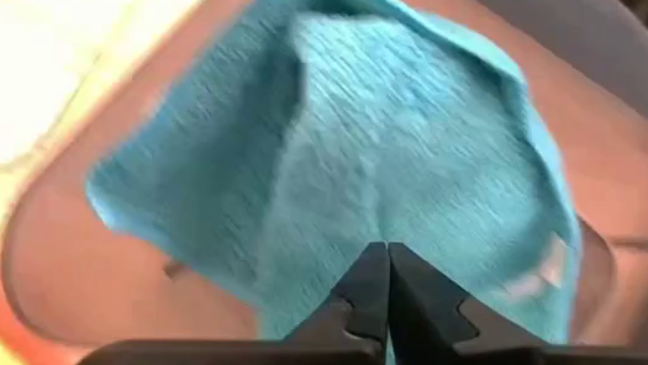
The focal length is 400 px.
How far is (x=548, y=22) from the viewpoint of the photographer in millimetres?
171

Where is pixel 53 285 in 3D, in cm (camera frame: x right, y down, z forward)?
(-9.9, 3.8, 15.2)

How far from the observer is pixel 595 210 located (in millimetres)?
177

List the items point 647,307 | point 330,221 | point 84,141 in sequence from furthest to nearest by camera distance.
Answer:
1. point 647,307
2. point 84,141
3. point 330,221

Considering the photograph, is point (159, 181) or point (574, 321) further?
point (574, 321)

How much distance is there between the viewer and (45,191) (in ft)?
0.502

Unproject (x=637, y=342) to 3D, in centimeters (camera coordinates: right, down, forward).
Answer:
(14.8, 7.5, 17.6)

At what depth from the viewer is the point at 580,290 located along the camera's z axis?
0.573ft

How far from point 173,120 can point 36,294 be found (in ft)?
0.275

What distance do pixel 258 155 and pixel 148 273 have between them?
0.062 m

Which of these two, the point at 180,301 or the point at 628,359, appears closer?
the point at 628,359

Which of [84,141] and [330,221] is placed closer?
[330,221]

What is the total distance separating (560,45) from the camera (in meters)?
0.175

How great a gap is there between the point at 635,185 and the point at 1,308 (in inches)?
10.60

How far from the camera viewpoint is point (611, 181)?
0.179m

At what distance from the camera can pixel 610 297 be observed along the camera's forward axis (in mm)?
176

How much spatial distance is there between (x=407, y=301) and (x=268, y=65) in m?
0.095

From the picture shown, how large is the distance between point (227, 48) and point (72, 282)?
103 mm

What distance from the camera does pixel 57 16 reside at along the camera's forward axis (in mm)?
155

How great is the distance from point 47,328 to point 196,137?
90 mm

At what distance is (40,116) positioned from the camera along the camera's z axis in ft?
0.502

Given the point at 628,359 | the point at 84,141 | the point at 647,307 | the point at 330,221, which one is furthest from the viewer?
the point at 647,307

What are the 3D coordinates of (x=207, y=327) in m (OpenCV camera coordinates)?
(-0.045, 0.056, 0.158)
